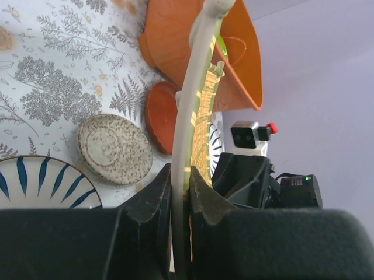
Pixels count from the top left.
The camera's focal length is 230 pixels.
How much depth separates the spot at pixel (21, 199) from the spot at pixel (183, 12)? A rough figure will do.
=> about 14 cm
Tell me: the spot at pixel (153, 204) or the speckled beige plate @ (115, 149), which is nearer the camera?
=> the spot at pixel (153, 204)
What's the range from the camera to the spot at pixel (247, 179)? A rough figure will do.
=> about 33 cm
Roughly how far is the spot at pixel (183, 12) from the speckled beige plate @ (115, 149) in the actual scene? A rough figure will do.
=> about 27 cm
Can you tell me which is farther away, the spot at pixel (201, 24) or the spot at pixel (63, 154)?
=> the spot at pixel (63, 154)
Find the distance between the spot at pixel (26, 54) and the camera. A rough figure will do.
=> about 29 cm
